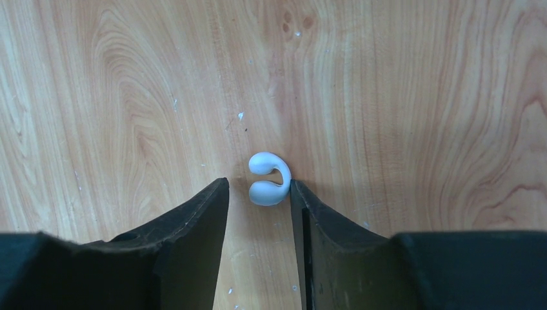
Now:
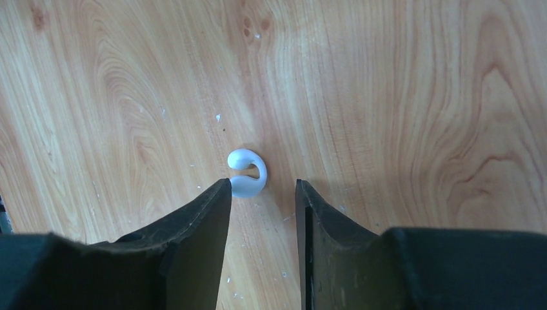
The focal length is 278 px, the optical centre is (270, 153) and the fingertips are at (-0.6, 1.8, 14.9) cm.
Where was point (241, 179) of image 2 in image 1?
[263, 185]
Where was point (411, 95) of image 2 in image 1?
[452, 117]
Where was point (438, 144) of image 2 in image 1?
[471, 169]
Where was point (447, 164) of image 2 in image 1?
[478, 189]
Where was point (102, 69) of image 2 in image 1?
[103, 44]
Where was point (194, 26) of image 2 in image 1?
[225, 11]
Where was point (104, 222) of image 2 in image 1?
[84, 219]
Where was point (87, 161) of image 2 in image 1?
[70, 148]
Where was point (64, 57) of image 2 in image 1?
[53, 22]
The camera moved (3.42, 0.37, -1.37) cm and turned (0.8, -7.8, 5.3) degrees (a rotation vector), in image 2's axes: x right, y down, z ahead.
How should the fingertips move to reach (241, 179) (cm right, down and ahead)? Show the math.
Match in image 1: (263, 185)
Lens distortion: small
With the camera's turn undone = (263, 185) rotated by (-0.8, 7.8, -5.3) degrees = (304, 188)
Parallax in x = 304 - 241 = 63 px
Pixels from centre = 304 - 270 = 34 px
Depth = (focal length * move right - pixels from centre * move ahead) / parallax = (278 * 3.42 - 34 * (-1.37)) / 63 = (950.76 - (-46.58)) / 63 = 997.34 / 63 = 15.8 cm
Right of the camera = (x - centre x) * depth / focal length = (241 - 270) * 15.8 / 278 = -1.6 cm
Down from the camera = (y - centre y) * depth / focal length = (179 - 153) * 15.8 / 278 = 1.5 cm
Offset = (right, down, depth) - fingertips = (-1.6, 1.5, 15.8) - (-0.6, 1.8, 14.9) = (-1.0, -0.3, 0.9) cm
Between the fingers? maybe
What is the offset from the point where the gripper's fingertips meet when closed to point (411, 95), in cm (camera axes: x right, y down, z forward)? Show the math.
Match in image 1: (452, 117)
Lens distortion: small
With the camera's turn undone = (452, 117) rotated by (-0.8, 7.8, -5.3) degrees = (507, 97)
Parallax in x = 507 - 411 = 96 px
Pixels from centre = 507 - 270 = 237 px
Depth = (focal length * move right - pixels from centre * move ahead) / parallax = (278 * 3.42 - 237 * (-1.37)) / 96 = (950.76 - (-324.69)) / 96 = 1275.45 / 96 = 13.3 cm
Right of the camera = (x - centre x) * depth / focal length = (411 - 270) * 13.3 / 278 = 6.7 cm
Down from the camera = (y - centre y) * depth / focal length = (95 - 153) * 13.3 / 278 = -2.8 cm
Offset = (right, down, depth) - fingertips = (6.7, -2.8, 13.3) - (-0.6, 1.8, 14.9) = (7.3, -4.6, -1.6) cm
Between the fingers? no
